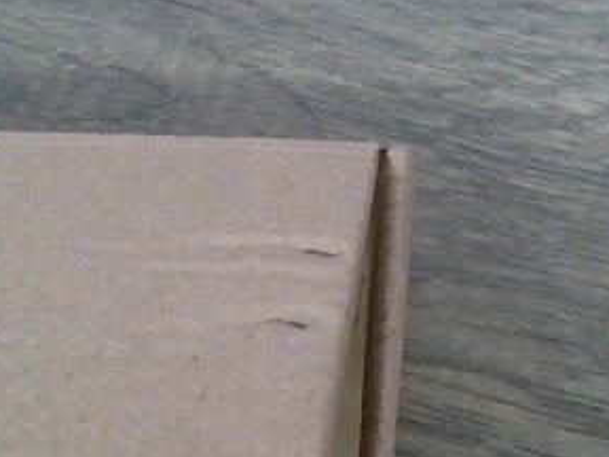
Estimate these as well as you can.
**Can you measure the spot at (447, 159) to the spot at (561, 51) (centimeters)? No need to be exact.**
Somewhere around 3 centimeters.

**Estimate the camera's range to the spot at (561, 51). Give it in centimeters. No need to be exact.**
It's 18 centimeters away.

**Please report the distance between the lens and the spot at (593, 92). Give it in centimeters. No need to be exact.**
18 centimeters from the camera.

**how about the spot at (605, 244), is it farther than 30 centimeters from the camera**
No

